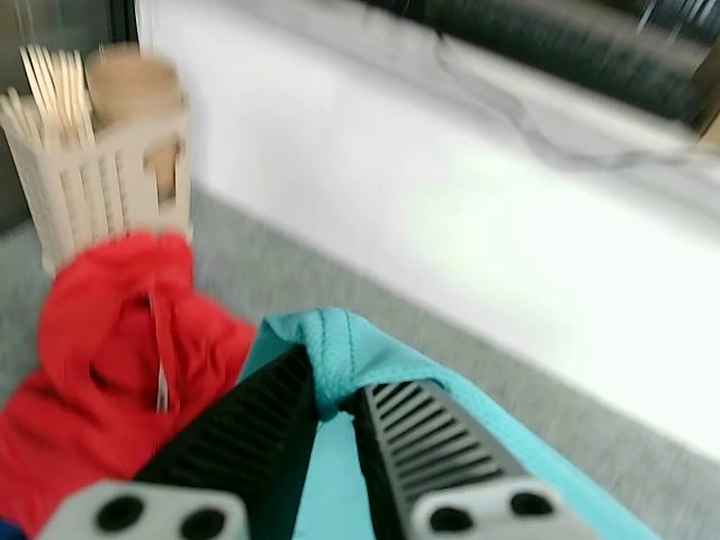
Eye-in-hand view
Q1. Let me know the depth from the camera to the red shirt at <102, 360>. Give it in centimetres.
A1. 39.7 centimetres, roughly.

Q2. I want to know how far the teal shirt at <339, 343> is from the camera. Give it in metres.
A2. The depth is 0.116 metres.

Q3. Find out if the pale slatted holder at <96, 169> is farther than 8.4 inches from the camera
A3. yes

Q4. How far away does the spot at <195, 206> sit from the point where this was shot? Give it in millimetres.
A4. About 594 millimetres from the camera.

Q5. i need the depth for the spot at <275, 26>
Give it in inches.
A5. Around 18.9 inches.

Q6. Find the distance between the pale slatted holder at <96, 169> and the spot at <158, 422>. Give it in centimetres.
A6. I get 20.5 centimetres.

